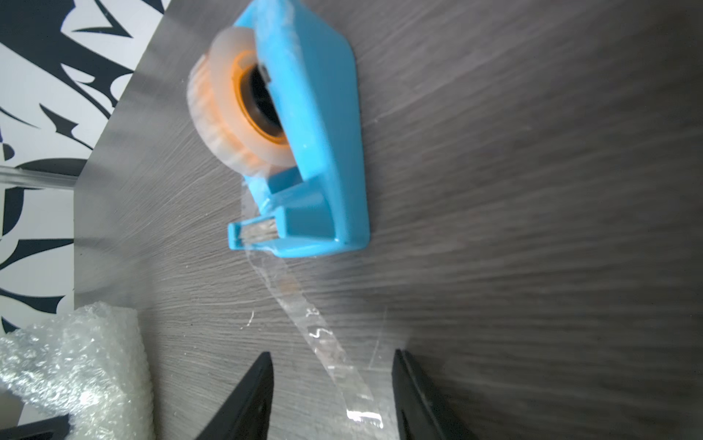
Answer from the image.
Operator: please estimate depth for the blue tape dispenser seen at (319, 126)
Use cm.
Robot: 9.3
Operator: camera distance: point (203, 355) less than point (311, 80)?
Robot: No
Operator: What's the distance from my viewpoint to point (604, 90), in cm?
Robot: 6.7
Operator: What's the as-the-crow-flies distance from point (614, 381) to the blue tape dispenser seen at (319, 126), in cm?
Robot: 11.0
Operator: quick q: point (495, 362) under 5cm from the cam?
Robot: No
